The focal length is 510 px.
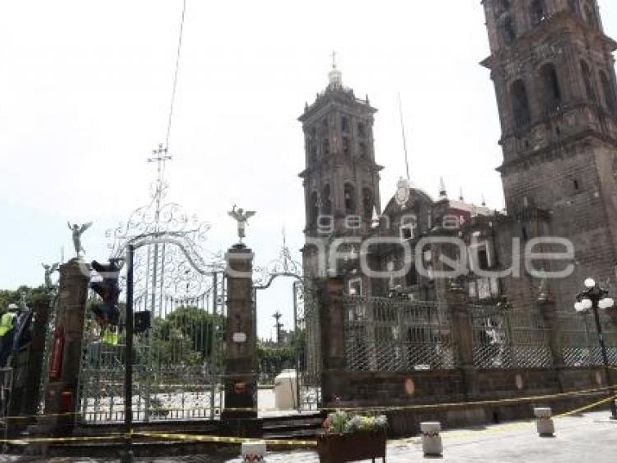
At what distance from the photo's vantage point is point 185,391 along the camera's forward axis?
1237 cm

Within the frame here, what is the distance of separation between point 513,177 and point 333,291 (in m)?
28.5

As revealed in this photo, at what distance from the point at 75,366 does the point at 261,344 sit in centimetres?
809

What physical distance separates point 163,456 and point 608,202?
30.7m

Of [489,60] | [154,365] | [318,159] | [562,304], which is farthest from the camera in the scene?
[318,159]

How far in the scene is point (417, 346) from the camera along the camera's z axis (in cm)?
1455

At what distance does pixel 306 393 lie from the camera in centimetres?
1367

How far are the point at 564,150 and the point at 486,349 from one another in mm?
22445

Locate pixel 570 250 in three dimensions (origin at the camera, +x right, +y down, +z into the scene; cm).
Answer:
(1659, 122, 3249)

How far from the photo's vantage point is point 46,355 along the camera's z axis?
13939 mm

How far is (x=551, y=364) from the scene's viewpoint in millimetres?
18573

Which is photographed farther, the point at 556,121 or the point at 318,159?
the point at 318,159

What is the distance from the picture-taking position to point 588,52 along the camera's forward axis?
3677 cm

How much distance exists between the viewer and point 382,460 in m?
8.91

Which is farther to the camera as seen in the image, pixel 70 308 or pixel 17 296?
pixel 17 296

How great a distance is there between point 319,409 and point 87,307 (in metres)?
6.57

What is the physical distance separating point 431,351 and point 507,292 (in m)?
22.7

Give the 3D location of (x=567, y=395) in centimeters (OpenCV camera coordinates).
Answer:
(875, 554, 1735)

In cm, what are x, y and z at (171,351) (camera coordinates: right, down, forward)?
(-353, 308, 1323)

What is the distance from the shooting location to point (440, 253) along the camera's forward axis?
39382mm

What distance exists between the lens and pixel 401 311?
1447cm

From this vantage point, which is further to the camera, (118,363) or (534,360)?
(534,360)

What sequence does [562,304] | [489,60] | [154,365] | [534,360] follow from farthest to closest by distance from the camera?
[489,60]
[562,304]
[534,360]
[154,365]
